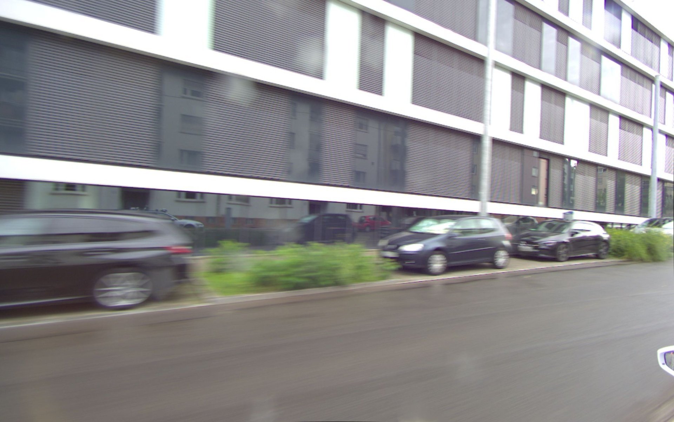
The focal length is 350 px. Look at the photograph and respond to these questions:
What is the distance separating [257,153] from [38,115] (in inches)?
219

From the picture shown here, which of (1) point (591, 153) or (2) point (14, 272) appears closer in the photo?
(2) point (14, 272)

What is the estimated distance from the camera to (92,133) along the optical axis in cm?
917

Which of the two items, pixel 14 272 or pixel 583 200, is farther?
pixel 583 200

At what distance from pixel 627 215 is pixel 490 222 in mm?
21929

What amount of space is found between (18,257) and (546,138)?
75.5 ft

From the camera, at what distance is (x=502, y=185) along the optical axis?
18.1 meters

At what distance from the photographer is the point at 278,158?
1185 cm

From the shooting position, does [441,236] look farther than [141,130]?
No

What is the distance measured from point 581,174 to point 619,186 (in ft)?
17.2

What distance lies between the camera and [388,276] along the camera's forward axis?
7811 millimetres

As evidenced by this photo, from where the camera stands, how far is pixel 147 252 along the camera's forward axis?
17.1 ft

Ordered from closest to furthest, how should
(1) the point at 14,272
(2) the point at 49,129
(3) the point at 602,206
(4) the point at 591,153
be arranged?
(1) the point at 14,272
(2) the point at 49,129
(4) the point at 591,153
(3) the point at 602,206

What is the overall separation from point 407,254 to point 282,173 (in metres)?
5.45

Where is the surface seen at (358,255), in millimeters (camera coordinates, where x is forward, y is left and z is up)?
(7630, -422, -879)

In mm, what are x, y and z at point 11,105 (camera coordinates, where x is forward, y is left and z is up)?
(8354, 7944, 2504)

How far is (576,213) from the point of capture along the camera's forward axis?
21268 mm

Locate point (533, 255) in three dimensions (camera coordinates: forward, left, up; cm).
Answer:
(1274, -715, -149)

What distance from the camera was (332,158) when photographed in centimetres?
1289

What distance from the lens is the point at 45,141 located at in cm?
872

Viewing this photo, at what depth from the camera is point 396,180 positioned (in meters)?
14.4

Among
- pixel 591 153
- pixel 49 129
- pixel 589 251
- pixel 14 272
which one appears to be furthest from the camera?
pixel 591 153

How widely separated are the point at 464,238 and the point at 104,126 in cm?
1010
